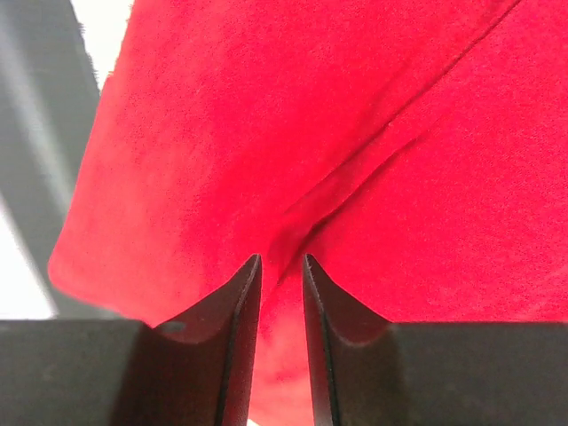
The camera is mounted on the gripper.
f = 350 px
Quick one: depth of point (x=257, y=123) (cm)? Leave out the unit.
=> 12.9
Quick one: depth of point (x=34, y=33) (cm)? Leave out the unit.
=> 16.6
Quick one: depth of point (x=237, y=106) (cm)? Leave out the unit.
=> 12.9
